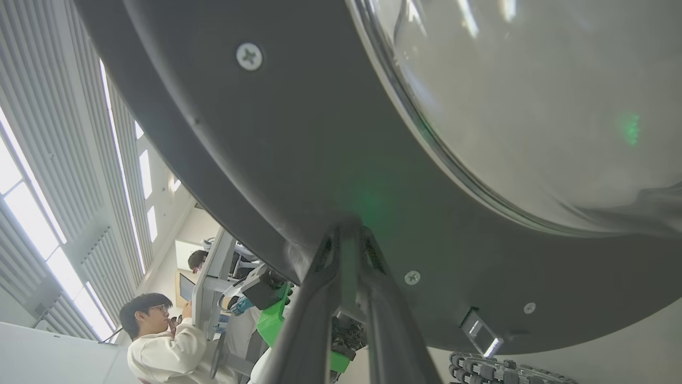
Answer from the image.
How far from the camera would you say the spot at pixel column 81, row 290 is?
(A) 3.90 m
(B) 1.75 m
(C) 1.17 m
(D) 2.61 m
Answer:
(D)
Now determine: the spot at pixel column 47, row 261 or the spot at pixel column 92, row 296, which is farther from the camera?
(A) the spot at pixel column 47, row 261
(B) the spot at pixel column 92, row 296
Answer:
(B)
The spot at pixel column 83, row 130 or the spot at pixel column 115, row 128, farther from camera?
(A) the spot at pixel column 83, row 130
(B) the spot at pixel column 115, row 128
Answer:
(B)
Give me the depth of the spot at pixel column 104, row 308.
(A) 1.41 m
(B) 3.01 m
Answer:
(B)
